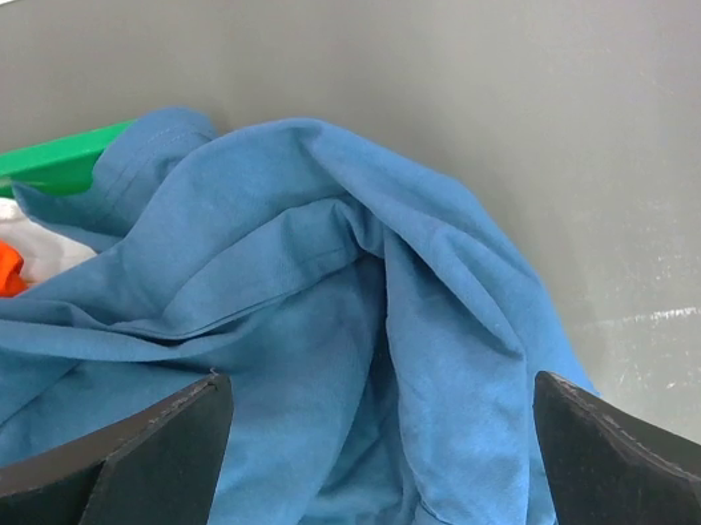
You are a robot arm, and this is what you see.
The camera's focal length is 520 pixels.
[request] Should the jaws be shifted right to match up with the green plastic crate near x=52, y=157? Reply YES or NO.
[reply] NO
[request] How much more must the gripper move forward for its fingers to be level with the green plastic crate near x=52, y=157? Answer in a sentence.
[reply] Projected onto the approach axis, the distance from the fingertips to the green plastic crate near x=52, y=157 comes to 0.146 m.
